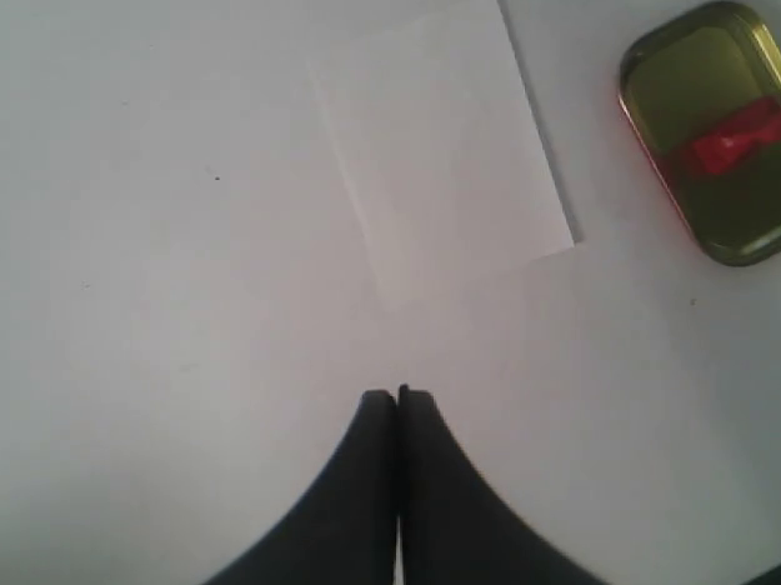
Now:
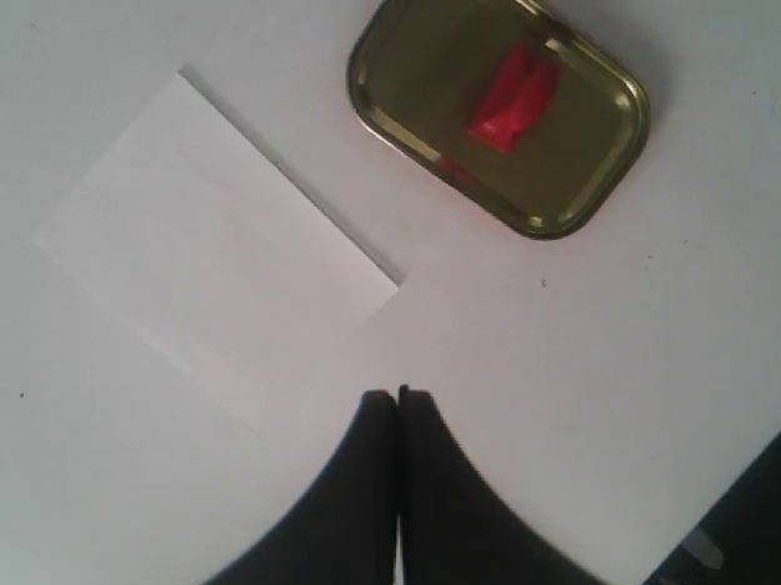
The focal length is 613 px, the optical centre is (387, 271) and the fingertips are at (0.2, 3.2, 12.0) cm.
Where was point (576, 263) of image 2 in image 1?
[733, 296]
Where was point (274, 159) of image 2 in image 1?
[529, 93]
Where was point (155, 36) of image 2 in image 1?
out of view
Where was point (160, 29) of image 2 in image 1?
out of view
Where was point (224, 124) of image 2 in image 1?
[505, 47]
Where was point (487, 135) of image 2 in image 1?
[720, 147]
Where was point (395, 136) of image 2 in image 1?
[635, 118]
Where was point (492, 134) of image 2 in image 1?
[726, 147]
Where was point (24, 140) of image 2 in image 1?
out of view
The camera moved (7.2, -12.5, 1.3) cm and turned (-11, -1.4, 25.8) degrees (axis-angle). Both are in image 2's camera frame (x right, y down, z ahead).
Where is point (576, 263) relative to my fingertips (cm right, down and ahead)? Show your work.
In image 1: (733, 296)
Lens distortion: small
Corrected for the turn = (733, 296) rotated by (11, 1.4, -25.8) degrees = (714, 16)
Shift in y = 16 − 263 = -247 px
Pixels from centre = 16 − 271 = -255 px
Depth = (focal length × move down − pixels from centre × move ahead) ÷ shift = (613 × (-12.5) − (-255) × 1.3) ÷ (-247) = (-7662.5 − (-331.5)) ÷ (-247) = -7331 ÷ (-247) = 29.7 cm
Right of the camera = (x − centre x) × depth ÷ focal length = (576 − 387) × 29.7 ÷ 613 = 9.2 cm
Down from the camera = (y − centre y) × depth ÷ focal length = (263 − 271) × 29.7 ÷ 613 = -0.4 cm
Offset = (right, down, depth) − fingertips = (9.2, -0.4, 29.7) − (0.2, 3.2, 12.0) = (9.0, -3.6, 17.7) cm
Between the fingers? no
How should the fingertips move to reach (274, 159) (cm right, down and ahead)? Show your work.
In image 1: (529, 93)
Lens distortion: small
Corrected for the turn = (529, 93) rotated by (11, 1.4, -25.8) degrees = (430, -95)
Shift in y = -95 − 159 = -254 px
Pixels from centre = -95 − 271 = -366 px
Depth = (focal length × move down − pixels from centre × move ahead) ÷ shift = (613 × (-12.5) − (-366) × 1.3) ÷ (-254) = (-7662.5 − (-475.8)) ÷ (-254) = -7186.7 ÷ (-254) = 28.3 cm
Right of the camera = (x − centre x) × depth ÷ focal length = (274 − 387) × 28.3 ÷ 613 = -5.2 cm
Down from the camera = (y − centre y) × depth ÷ focal length = (159 − 271) × 28.3 ÷ 613 = -5.2 cm
Offset = (right, down, depth) − fingertips = (-5.2, -5.2, 28.3) − (0.2, 3.2, 12.0) = (-5.4, -8.4, 16.3) cm
Between the fingers? no
